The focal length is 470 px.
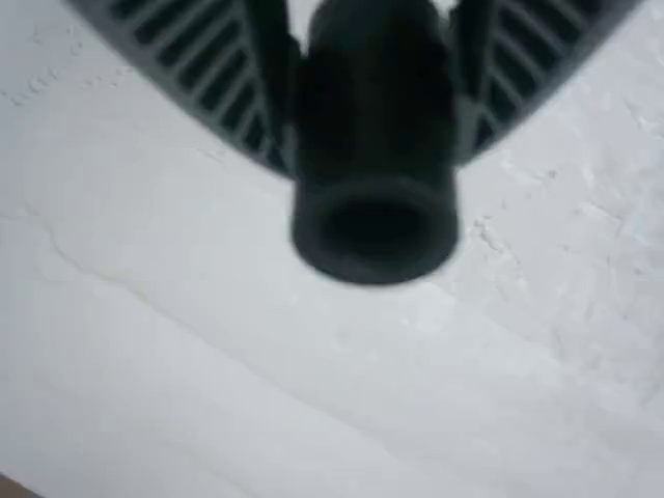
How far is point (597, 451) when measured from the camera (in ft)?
0.90

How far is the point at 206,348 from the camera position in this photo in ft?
0.94

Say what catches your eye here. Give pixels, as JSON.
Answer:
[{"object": "black sleeve", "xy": [375, 206]}]

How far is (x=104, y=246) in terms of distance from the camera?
288 millimetres

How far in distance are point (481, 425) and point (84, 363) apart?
0.24 m

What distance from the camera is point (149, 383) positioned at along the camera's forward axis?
0.948ft

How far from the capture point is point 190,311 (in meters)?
0.29

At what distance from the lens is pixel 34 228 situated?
292 mm

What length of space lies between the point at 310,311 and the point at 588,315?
0.525ft

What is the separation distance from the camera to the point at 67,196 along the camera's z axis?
0.29 m

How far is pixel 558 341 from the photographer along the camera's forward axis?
0.27 m

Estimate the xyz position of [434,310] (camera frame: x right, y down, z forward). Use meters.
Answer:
(0.063, 0.040, 0.276)

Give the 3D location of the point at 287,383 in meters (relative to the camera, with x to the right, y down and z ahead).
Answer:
(-0.023, 0.085, 0.283)

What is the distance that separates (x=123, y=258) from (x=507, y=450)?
10.04 inches

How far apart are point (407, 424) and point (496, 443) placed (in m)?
0.05
